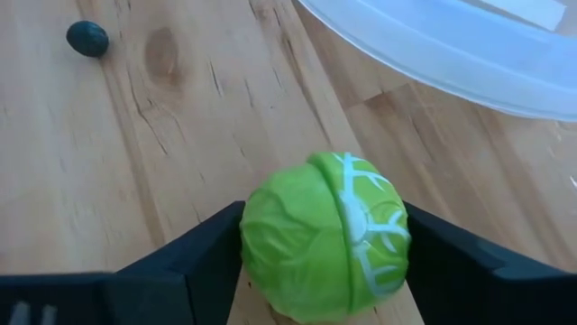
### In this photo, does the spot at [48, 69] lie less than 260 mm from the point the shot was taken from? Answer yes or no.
Yes

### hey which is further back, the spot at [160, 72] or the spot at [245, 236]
spot at [160, 72]

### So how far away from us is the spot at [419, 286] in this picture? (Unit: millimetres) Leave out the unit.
86

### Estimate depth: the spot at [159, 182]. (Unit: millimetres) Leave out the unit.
127

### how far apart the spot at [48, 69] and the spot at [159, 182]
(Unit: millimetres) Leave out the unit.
84

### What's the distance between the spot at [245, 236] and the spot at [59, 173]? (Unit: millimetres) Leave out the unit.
102

